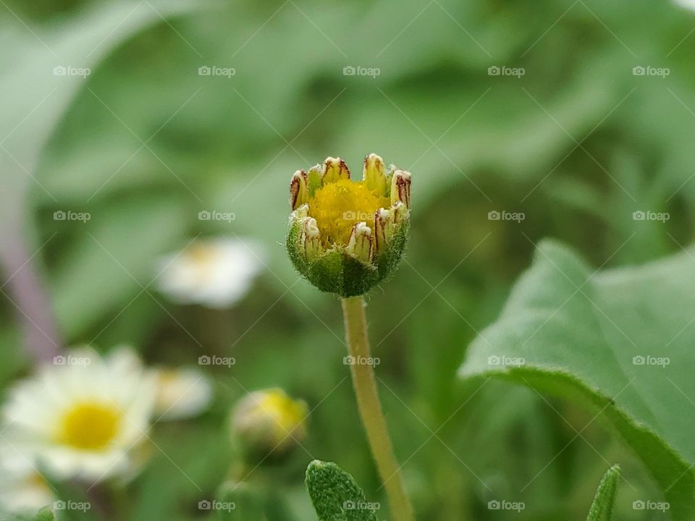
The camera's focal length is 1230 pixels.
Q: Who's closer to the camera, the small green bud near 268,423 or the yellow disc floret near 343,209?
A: The yellow disc floret, I think.
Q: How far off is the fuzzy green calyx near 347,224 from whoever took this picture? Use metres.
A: 0.095 metres or so.
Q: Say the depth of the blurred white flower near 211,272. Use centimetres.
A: Close to 18.3 centimetres.
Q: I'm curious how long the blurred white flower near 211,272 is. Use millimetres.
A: Maybe 16 millimetres.
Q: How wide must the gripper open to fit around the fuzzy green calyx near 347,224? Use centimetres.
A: About 1.0 centimetres.
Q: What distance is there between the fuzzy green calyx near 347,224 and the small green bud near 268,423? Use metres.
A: The distance is about 0.033 metres.
